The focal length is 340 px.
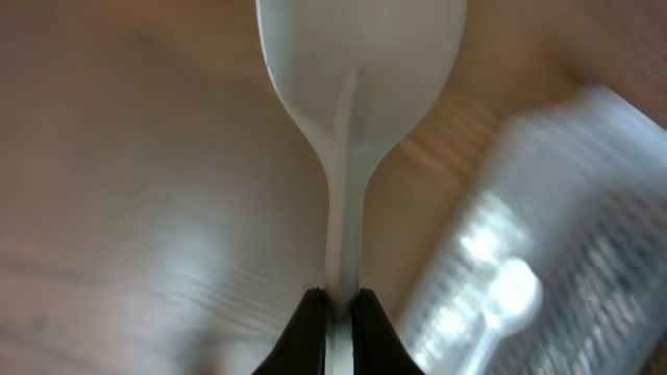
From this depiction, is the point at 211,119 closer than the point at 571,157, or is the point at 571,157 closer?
the point at 211,119

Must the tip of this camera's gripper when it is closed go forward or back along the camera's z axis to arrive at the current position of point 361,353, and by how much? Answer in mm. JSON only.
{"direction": "back", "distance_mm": 33}

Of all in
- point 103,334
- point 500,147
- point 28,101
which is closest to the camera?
point 28,101

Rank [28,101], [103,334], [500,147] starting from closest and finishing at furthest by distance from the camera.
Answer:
[28,101]
[103,334]
[500,147]

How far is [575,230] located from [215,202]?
326 millimetres

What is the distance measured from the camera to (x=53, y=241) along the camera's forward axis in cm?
24.7

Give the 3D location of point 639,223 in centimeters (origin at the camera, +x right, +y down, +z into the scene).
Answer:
(27.5, 3.2, 30.3)

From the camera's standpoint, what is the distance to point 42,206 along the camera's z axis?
9.56 inches

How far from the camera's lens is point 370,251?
0.299 m

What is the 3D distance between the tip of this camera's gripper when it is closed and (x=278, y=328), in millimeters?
220

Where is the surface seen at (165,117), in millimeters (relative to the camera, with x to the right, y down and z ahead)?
(-127, -53, 251)

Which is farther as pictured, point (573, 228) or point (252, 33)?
point (573, 228)

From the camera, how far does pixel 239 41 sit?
0.832ft

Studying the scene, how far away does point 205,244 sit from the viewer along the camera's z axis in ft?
0.885

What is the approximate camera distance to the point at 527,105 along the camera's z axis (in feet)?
1.014

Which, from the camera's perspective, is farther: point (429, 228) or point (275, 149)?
point (429, 228)

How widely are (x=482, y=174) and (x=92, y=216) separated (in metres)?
0.323

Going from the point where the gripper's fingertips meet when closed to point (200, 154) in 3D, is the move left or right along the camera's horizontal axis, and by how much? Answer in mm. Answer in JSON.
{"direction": "left", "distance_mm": 103}

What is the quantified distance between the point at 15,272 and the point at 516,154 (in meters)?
0.418

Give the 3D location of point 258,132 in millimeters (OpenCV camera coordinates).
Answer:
(-60, -43, 266)

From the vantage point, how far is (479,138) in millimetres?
304

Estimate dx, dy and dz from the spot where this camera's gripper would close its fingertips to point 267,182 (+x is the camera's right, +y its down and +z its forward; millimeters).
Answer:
(-54, -38, 177)

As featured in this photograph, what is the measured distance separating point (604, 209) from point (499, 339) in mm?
156

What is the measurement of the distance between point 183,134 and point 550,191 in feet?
1.093

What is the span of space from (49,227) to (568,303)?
0.430 m

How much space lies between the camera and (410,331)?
0.316 metres

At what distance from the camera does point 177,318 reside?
27.3 cm
